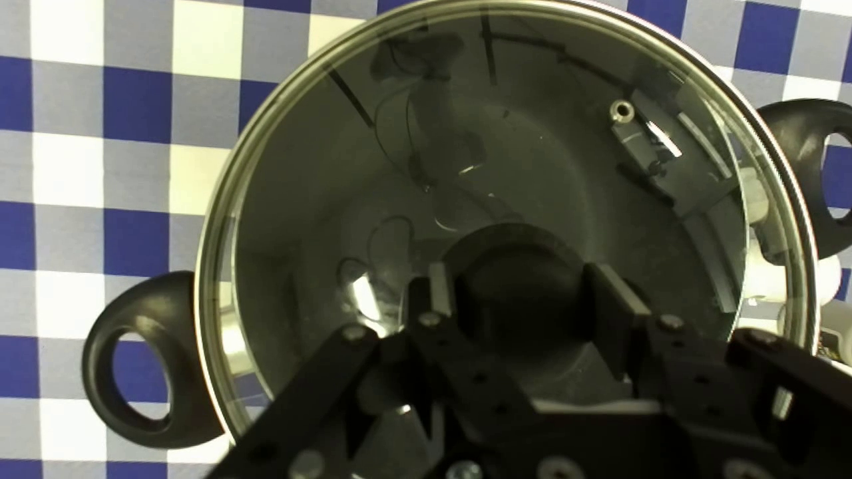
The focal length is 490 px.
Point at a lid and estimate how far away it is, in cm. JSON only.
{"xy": [477, 117], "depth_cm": 20.6}
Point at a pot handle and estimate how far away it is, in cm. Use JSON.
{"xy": [149, 311], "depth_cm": 21.9}
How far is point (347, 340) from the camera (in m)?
0.113
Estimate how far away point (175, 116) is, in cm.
30.6
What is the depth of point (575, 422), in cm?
9.2
